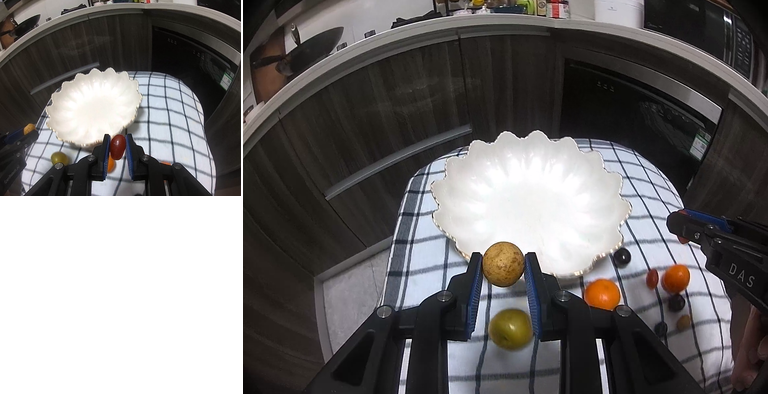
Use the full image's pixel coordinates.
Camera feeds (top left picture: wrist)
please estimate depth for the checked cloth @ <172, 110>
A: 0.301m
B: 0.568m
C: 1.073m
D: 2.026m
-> A: 0.301m
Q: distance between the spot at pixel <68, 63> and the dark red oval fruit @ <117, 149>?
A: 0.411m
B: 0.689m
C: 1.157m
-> B: 0.689m
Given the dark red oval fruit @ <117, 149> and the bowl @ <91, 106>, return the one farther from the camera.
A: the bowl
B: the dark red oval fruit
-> A: the bowl
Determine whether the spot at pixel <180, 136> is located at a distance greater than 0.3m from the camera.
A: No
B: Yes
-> A: No
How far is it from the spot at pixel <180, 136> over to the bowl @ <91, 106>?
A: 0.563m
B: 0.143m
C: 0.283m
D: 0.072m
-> C: 0.283m
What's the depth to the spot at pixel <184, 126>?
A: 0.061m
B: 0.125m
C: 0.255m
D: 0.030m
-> C: 0.255m
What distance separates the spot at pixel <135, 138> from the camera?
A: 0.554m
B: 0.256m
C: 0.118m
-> B: 0.256m
